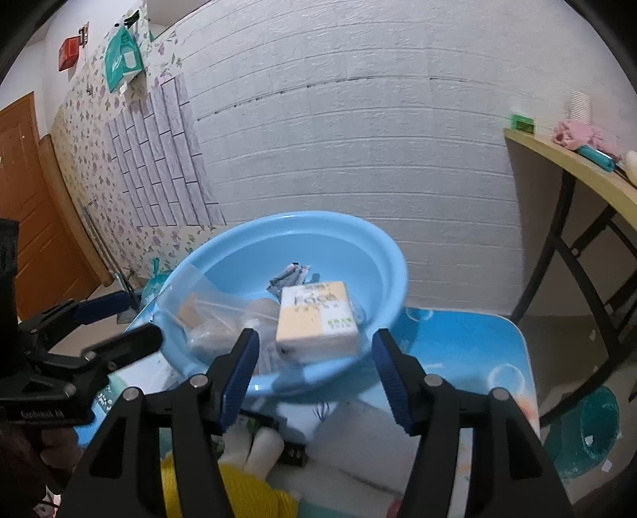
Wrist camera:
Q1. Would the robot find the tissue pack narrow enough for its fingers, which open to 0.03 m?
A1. No.

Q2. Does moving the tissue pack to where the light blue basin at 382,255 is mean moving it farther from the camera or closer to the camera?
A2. farther

